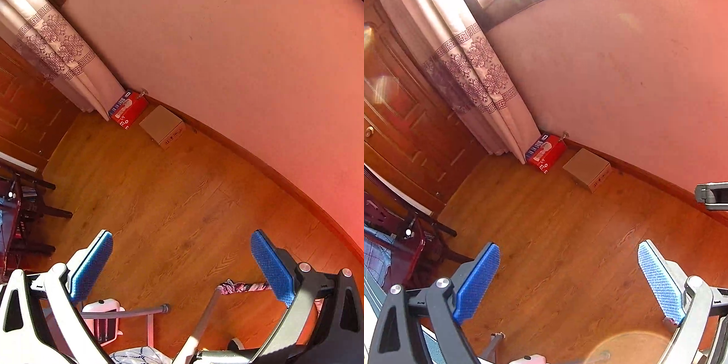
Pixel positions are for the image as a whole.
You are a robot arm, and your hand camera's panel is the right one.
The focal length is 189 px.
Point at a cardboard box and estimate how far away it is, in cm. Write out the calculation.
Position in the image: (587, 170)
Edges: (576, 181), (598, 156)
Span in the image = √((598 - 576)² + (181 - 156)²) = 33 px
True span ≈ 17.6 cm
Depth = focal length × true span / span in the image = 189 × 17.6 / 33 = 100.8 cm
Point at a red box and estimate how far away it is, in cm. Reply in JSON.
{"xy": [544, 153], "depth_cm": 108.9}
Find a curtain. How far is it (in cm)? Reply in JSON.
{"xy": [472, 75], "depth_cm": 65.2}
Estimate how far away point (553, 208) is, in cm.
97.5
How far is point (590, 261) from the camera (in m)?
0.773
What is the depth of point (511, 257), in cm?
90.2
